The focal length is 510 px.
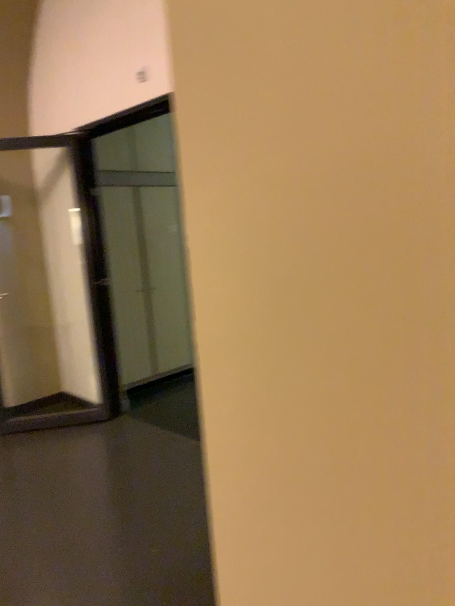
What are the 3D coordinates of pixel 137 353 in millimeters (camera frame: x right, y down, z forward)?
(-744, 472, 4246)

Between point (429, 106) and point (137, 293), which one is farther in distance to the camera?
point (137, 293)

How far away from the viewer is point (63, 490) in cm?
293

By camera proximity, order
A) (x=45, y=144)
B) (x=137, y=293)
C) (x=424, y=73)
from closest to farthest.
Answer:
(x=424, y=73), (x=45, y=144), (x=137, y=293)

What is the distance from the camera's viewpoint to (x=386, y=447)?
2.47 feet

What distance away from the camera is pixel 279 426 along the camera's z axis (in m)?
0.91

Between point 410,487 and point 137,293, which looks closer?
point 410,487

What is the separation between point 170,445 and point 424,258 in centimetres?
303

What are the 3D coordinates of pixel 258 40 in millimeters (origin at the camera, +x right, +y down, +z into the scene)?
(51, -409, 810)

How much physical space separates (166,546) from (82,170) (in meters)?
2.93

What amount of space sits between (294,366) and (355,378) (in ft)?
0.40

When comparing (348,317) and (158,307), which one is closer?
(348,317)

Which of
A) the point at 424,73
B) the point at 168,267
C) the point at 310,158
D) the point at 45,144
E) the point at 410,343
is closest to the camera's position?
the point at 424,73

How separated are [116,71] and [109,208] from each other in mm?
1449

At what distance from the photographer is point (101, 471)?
312 cm

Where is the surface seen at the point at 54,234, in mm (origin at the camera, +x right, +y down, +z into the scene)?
(-1421, -513, 4199)

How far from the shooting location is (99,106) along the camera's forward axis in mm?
3434

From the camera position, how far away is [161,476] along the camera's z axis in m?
2.99

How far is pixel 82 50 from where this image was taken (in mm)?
3473

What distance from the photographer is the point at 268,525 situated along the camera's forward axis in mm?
970

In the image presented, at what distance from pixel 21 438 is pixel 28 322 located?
1011 millimetres

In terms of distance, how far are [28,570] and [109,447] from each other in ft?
4.09

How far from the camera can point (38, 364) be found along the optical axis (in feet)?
14.2
